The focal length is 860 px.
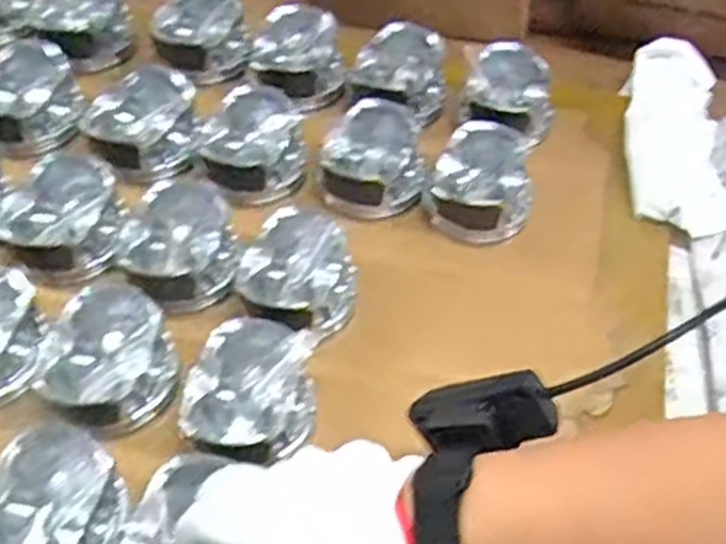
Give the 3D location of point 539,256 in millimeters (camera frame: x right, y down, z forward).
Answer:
(130, -11, 624)

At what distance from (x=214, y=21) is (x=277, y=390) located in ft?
1.20

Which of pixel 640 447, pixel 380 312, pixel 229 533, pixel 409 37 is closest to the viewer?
pixel 640 447

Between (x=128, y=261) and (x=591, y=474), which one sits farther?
(x=128, y=261)

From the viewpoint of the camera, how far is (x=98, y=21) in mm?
721

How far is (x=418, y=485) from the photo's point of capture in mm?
380

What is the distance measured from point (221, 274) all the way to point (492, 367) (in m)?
0.20

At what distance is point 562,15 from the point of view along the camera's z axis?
0.80 m

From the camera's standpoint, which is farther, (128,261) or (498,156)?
(498,156)

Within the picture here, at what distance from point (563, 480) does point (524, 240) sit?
12.08 inches

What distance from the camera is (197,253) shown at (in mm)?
563

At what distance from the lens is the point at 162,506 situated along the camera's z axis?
45.0cm

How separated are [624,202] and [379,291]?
200 mm

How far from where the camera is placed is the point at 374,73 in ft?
2.31

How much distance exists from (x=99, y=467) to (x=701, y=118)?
0.55 m

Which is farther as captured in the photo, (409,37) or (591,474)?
(409,37)

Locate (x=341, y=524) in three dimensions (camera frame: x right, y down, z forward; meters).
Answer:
(-0.010, 0.119, 0.404)

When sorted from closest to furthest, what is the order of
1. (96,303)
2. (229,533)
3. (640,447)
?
(640,447) < (229,533) < (96,303)

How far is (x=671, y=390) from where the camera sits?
56.0cm

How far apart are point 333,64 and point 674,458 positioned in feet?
1.56

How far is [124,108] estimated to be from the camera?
0.66 metres

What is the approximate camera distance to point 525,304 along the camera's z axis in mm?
617

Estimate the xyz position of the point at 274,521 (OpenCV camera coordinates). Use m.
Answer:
(-0.042, 0.119, 0.413)
